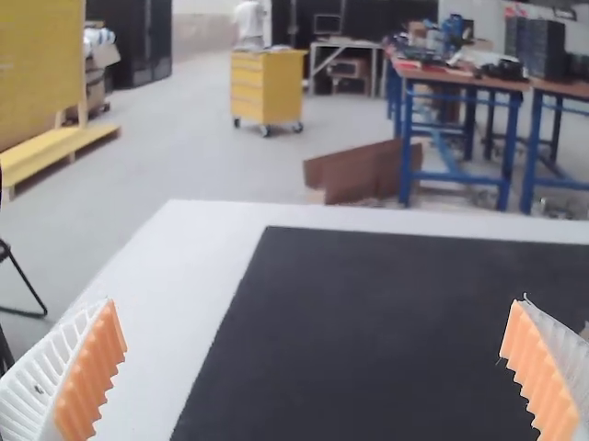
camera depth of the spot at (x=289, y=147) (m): 4.48
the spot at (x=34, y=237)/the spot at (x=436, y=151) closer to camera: spot at (x=34, y=237)
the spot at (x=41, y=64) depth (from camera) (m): 4.02
